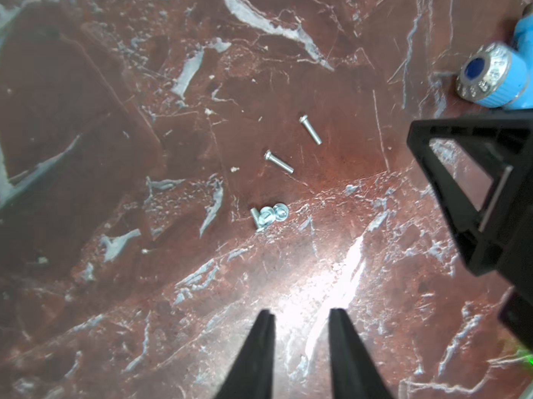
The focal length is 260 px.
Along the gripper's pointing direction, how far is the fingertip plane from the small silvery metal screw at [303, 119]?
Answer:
Along where the gripper points, the separation between its tips and the small silvery metal screw at [303, 119] is 12.2 centimeters.
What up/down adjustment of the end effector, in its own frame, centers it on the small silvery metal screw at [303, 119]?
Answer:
The up/down move of the end effector in its own frame that lines it up with the small silvery metal screw at [303, 119] is 3.8 centimeters up.
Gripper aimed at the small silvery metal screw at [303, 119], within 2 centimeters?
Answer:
No.
